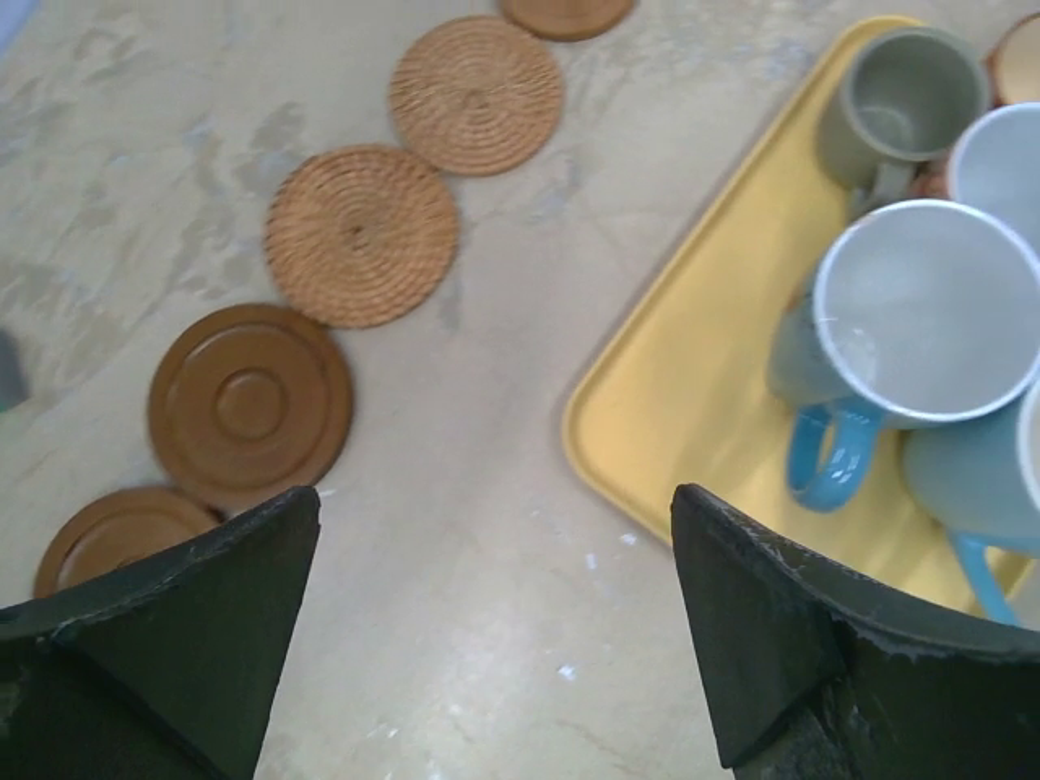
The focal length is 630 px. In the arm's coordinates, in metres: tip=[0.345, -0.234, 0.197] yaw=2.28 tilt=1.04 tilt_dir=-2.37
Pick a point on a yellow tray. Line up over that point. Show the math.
Yellow tray: at (673, 407)
Spot straight below the gripper: (540, 516)
Gap right in the image ≈ 0.068 m
Gap up in the image ≈ 0.055 m
Image right, in the arm's axes = (cos(yaw), sin(yaw)) = (cos(2.28), sin(2.28)) = (-0.651, 0.759)
Image up, in the arm's axes = (-sin(yaw), cos(yaw)) = (-0.759, -0.651)
Move = gap right × image right + gap up × image up = 0.068 × (-0.651, 0.759) + 0.055 × (-0.759, -0.651) = (-0.086, 0.016) m
New position = tip + move = (0.345, -0.234) + (-0.086, 0.016) = (0.259, -0.218) m
Length of the move = √((-0.086)² + 0.016²) = 0.087 m
Lined up before moving (within 0.02 m)? 0.087 ≥ 0.02, so no
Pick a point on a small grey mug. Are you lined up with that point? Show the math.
Small grey mug: at (915, 88)
Spot straight below the gripper: (540, 516)
Gap right in the image ≈ 0.192 m
Gap up in the image ≈ 0.210 m
Image right, in the arm's axes = (cos(yaw), sin(yaw)) = (cos(2.28), sin(2.28)) = (-0.651, 0.759)
Image up, in the arm's axes = (-sin(yaw), cos(yaw)) = (-0.759, -0.651)
Move = gap right × image right + gap up × image up = 0.192 × (-0.651, 0.759) + 0.210 × (-0.759, -0.651) = (-0.284, 0.009) m
New position = tip + move = (0.345, -0.234) + (-0.284, 0.009) = (0.061, -0.225) m
Length of the move = √((-0.284)² + 0.009²) = 0.284 m
Lined up (within 0.02 m)? 0.284 ≥ 0.02, so no
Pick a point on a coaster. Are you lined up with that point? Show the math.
Coaster: at (478, 85)
Spot straight below the gripper: (540, 516)
Gap right in the image ≈ -0.034 m
Gap up in the image ≈ 0.239 m
Image right, in the arm's axes = (cos(yaw), sin(yaw)) = (cos(2.28), sin(2.28)) = (-0.651, 0.759)
Image up, in the arm's axes = (-sin(yaw), cos(yaw)) = (-0.759, -0.651)
Move = gap right × image right + gap up × image up = -0.034 × (-0.651, 0.759) + 0.239 × (-0.759, -0.651) = (-0.159, -0.181) m
New position = tip + move = (0.345, -0.234) + (-0.159, -0.181) = (0.186, -0.415) m
Length of the move = √((-0.159)² + (-0.181)²) = 0.241 m
Lined up (within 0.02 m)? 0.241 ≥ 0.02, so no
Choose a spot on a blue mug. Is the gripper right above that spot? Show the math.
Blue mug: at (912, 329)
Spot straight below the gripper: (540, 516)
Gap right in the image ≈ 0.167 m
Gap up in the image ≈ 0.079 m
Image right, in the arm's axes = (cos(yaw), sin(yaw)) = (cos(2.28), sin(2.28)) = (-0.651, 0.759)
Image up, in the arm's axes = (-sin(yaw), cos(yaw)) = (-0.759, -0.651)
Move = gap right × image right + gap up × image up = 0.167 × (-0.651, 0.759) + 0.079 × (-0.759, -0.651) = (-0.169, 0.075) m
New position = tip + move = (0.345, -0.234) + (-0.169, 0.075) = (0.176, -0.159) m
Length of the move = √((-0.169)² + 0.075²) = 0.185 m
Lined up (within 0.02 m)? 0.185 ≥ 0.02, so no
